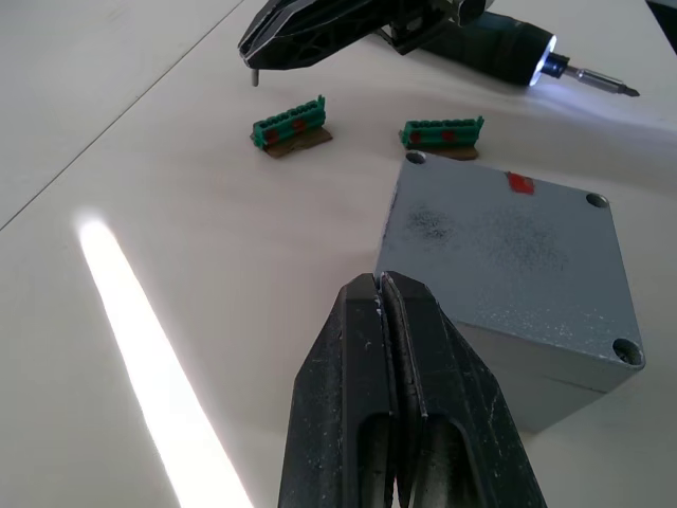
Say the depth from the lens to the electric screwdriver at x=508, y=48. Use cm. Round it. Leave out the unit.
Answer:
28
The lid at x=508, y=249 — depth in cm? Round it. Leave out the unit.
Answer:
13
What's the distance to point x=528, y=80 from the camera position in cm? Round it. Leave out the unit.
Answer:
29
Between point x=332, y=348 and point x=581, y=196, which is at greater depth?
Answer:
point x=581, y=196
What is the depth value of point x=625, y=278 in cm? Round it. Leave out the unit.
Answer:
12
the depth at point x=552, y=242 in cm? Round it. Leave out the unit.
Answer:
13
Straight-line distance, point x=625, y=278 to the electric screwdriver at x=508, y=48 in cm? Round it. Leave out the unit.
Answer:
22
